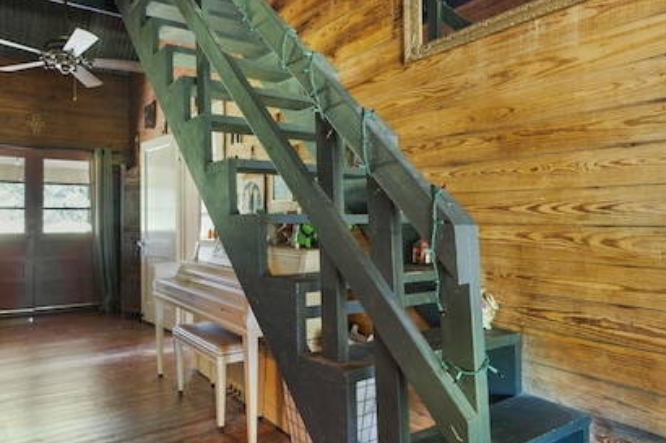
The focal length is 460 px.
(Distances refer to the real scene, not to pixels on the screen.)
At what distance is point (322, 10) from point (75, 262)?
5.46 metres

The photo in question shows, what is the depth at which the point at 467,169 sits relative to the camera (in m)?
2.21

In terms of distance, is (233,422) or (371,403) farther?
(233,422)

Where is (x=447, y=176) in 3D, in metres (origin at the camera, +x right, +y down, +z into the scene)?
(0.52, -0.21, 2.29)

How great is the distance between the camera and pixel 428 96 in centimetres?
234

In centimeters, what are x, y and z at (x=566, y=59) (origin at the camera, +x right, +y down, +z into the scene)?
(84, -60, 188)

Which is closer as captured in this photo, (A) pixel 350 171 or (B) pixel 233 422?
(A) pixel 350 171

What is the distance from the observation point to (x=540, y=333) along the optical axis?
1.99 metres

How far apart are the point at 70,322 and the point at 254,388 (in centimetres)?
427

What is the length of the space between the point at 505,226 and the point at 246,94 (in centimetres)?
121

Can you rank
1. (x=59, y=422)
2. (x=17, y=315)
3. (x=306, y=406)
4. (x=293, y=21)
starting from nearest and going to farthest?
(x=306, y=406)
(x=59, y=422)
(x=293, y=21)
(x=17, y=315)

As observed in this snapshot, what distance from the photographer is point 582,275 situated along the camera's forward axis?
1868mm

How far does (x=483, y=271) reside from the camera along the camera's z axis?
7.10ft

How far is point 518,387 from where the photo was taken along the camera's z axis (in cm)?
201

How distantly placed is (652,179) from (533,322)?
2.20ft

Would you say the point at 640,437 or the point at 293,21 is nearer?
the point at 640,437

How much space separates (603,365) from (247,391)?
1658mm

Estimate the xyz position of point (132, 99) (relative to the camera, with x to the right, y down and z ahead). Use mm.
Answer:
(-3157, -1913, 6848)

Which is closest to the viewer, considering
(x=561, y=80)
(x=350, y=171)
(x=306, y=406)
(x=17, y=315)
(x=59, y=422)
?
(x=306, y=406)

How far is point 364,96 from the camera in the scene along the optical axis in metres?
2.66

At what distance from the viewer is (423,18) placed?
2.36 m

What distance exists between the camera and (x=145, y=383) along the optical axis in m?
3.43

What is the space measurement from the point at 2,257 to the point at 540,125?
663 centimetres
